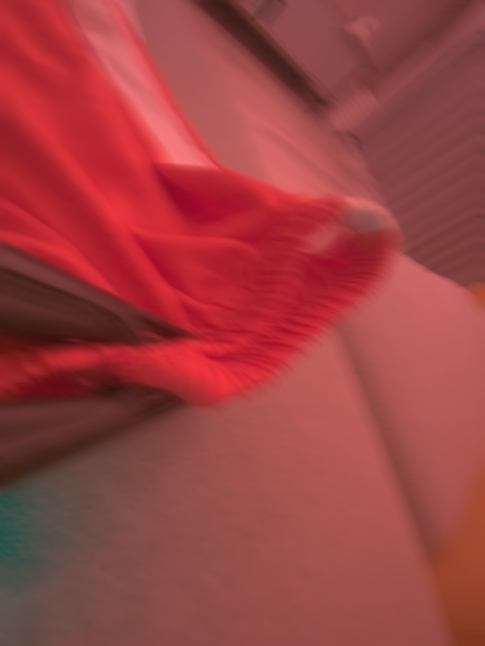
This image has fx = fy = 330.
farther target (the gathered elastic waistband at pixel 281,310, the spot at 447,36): the spot at 447,36
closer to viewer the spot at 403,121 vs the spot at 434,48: the spot at 434,48
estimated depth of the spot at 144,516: 0.11 m
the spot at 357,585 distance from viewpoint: 0.17 m
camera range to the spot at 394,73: 2.93 m
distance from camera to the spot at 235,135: 0.34 m
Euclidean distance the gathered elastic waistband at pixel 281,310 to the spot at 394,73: 3.63 m
